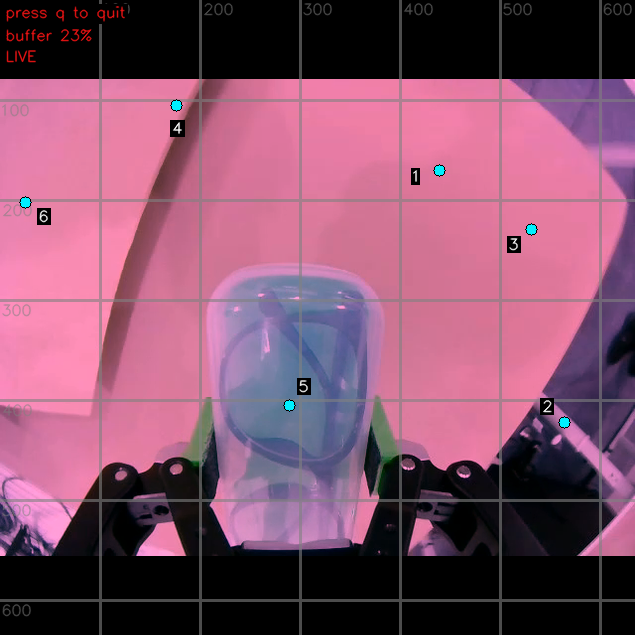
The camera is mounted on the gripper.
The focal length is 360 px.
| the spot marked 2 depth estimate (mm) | 1082 |
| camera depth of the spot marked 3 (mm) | 256 |
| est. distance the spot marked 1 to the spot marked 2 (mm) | 1275 |
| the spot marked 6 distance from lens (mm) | 155 |
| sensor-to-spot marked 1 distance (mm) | 237 |
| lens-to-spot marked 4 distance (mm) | 181 |
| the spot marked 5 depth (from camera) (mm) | 110 |
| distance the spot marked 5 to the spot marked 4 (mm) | 193 |
